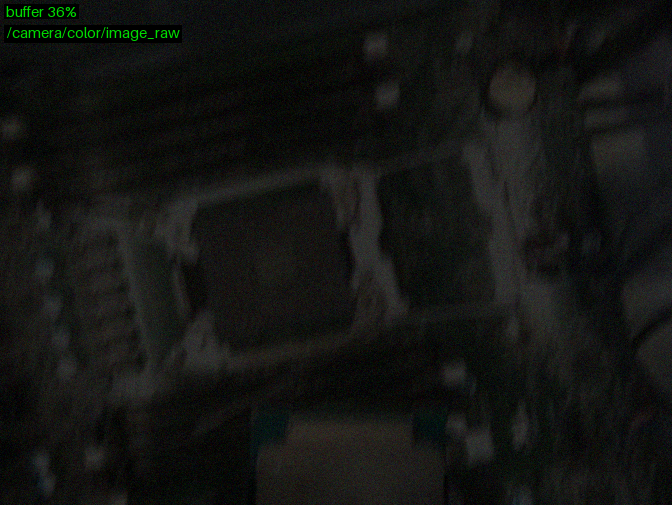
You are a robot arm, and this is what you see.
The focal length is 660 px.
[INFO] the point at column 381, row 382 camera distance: 28 cm
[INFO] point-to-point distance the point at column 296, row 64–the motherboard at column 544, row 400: 18 cm
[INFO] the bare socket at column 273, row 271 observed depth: 28 cm
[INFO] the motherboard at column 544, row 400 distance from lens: 29 cm
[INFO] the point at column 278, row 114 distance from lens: 28 cm
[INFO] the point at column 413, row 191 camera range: 28 cm
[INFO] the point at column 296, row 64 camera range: 28 cm
